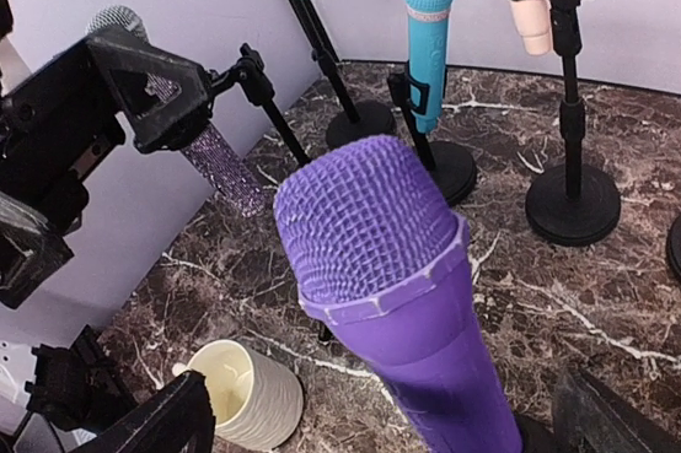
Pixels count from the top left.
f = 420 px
Input: I need to line up with the purple microphone near (375,241). How far sideways?
Output: left: 0.002 m
Input: how far left or right do the fingers have to go to be in line with the stand near (572,204)
Output: right: 0.203 m
Input: how far is the purple microphone near (375,241) off the gripper line vertically in the hand cam
Output: up: 0.036 m
Input: How far is the stand near (572,204) in front of your fingers, counting only the gripper's forward direction?
Output: 0.312 m
Input: Would moving the gripper 0.04 m in its pointing direction leave it still before the purple microphone near (375,241)? Return a boolean.
Output: false
